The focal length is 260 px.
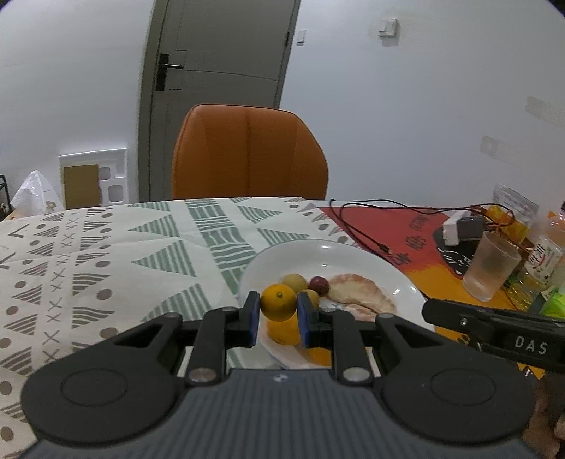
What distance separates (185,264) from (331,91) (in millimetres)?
1200

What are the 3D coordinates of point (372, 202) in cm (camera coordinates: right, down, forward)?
(23.7, -8.5, 64.5)

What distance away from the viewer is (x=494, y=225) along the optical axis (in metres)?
0.43

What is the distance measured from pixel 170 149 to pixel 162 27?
774 millimetres

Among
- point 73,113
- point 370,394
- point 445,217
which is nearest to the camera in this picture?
point 370,394

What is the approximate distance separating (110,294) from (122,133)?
143.6cm

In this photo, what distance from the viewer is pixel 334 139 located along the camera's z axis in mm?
1196

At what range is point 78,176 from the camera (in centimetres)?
118.9

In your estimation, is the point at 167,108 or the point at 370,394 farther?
the point at 167,108

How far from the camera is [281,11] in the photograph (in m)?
1.22

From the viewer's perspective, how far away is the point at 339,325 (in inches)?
3.56

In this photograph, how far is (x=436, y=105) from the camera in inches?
26.75

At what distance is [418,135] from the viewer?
0.78m

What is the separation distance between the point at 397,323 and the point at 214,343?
6.5cm

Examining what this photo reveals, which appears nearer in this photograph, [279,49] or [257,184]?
[257,184]

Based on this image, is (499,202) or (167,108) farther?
(167,108)

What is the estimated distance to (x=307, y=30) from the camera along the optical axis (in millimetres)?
1217

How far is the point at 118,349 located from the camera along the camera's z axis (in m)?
0.06

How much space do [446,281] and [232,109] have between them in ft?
2.25

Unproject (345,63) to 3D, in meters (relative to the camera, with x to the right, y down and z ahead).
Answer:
(0.308, -0.821, 1.024)

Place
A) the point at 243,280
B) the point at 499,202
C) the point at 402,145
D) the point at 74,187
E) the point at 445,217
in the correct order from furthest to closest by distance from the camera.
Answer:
the point at 74,187 → the point at 402,145 → the point at 445,217 → the point at 499,202 → the point at 243,280

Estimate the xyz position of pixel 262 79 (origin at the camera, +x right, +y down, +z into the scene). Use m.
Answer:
(-0.114, -0.993, 1.457)

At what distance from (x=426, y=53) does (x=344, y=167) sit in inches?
25.55
